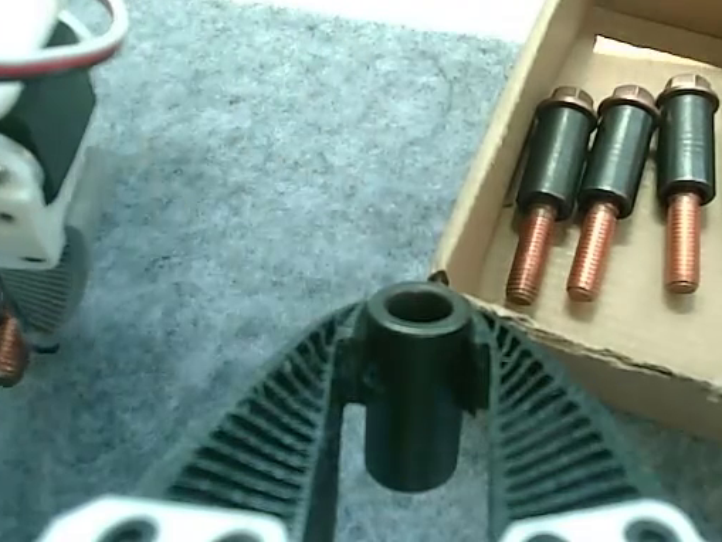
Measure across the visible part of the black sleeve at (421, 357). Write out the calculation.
Actual size ≈ 4.0 cm
Edge pixels: (421, 283), (421, 491)
Size in the image = 491 - 283 = 208 px
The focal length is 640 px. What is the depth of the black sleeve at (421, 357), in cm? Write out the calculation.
Depth = focal length × actual size / size in the image = 640 × 4.0 / 208 = 12.3 cm
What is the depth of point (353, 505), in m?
0.168
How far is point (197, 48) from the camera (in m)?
0.245
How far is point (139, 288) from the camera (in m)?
0.197
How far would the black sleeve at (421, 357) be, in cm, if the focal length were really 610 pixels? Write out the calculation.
Depth = focal length × actual size / size in the image = 610 × 4.0 / 208 = 11.7 cm
